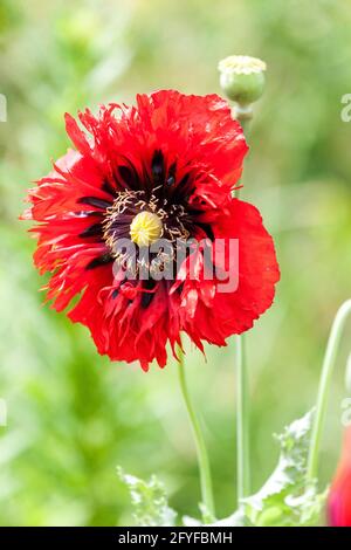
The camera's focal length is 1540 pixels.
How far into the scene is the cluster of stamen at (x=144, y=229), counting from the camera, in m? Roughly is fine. 0.56
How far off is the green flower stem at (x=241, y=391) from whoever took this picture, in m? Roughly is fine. 0.58
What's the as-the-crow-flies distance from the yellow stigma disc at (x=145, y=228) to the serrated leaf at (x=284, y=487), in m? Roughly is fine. 0.11
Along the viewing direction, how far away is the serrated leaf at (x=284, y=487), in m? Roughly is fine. 0.58
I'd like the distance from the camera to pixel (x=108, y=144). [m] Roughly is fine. 0.56
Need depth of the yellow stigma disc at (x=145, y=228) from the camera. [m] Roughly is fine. 0.56
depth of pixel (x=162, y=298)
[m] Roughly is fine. 0.55
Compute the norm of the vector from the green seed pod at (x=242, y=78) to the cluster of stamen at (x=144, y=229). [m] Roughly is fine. 0.07
